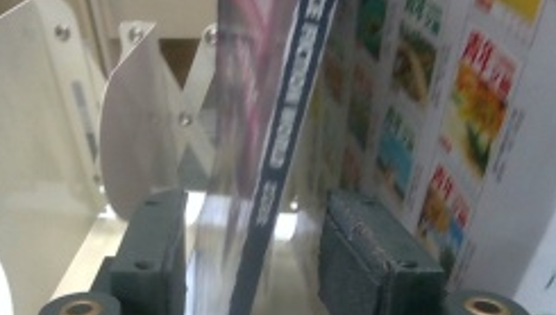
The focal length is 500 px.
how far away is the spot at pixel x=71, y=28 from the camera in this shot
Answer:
29.1 centimetres
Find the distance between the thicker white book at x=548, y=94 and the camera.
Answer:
9.3 centimetres
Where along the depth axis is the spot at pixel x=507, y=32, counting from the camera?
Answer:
10.5 centimetres
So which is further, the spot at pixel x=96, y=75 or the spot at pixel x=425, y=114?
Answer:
the spot at pixel x=96, y=75
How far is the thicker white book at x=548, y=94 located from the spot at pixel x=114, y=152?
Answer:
20.3 centimetres
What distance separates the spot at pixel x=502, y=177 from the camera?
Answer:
10.8 centimetres
